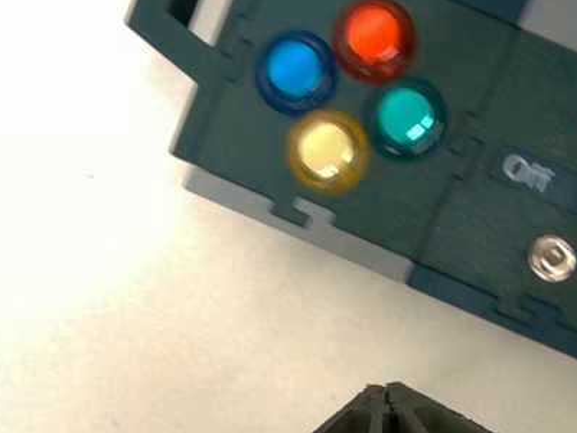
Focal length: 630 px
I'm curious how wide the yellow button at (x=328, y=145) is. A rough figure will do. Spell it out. Thirty-two millimetres
